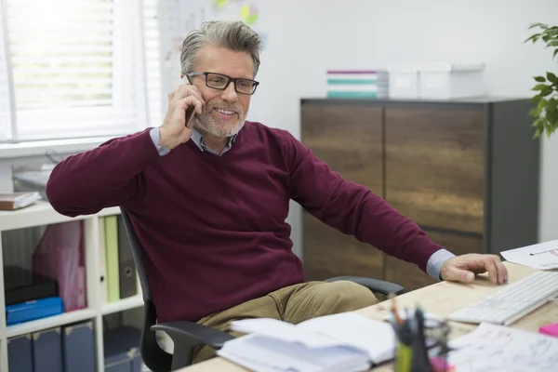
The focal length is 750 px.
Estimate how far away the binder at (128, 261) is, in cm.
322.0
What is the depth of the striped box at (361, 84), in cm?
372.1
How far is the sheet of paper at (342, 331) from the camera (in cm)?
139.4
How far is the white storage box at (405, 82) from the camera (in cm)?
354.7
